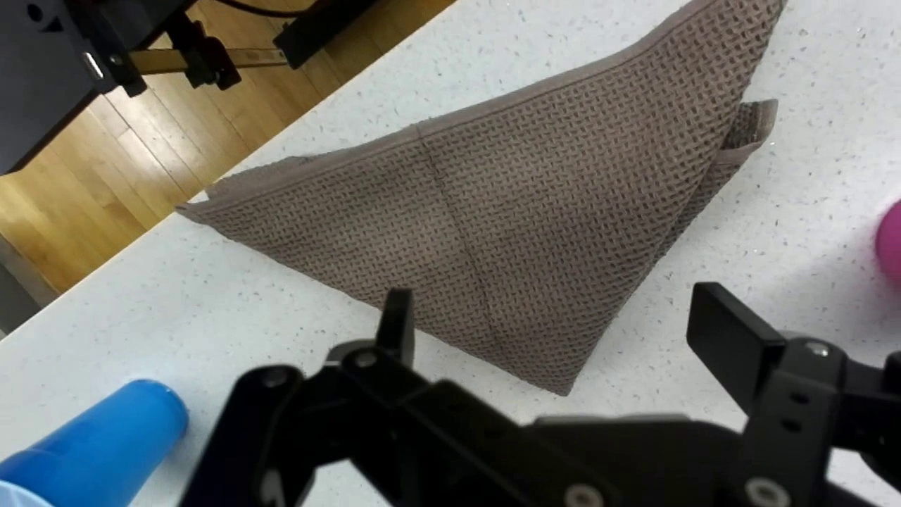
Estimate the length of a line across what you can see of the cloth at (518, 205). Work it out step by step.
Real size ≈ 15.6 cm
Edges: (480, 103), (581, 369)
Size in the image = √((581 - 480)² + (369 - 103)²) = 285 px
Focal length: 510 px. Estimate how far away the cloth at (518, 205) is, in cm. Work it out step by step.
Distance = focal length · real size / size in the image = 510 · 15.6 / 285 = 27.9 cm
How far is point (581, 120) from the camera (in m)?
0.26
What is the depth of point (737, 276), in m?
0.29
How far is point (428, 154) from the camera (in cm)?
27.8
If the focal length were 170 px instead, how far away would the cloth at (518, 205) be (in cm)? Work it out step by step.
Distance = focal length · real size / size in the image = 170 · 15.6 / 285 = 9.3 cm
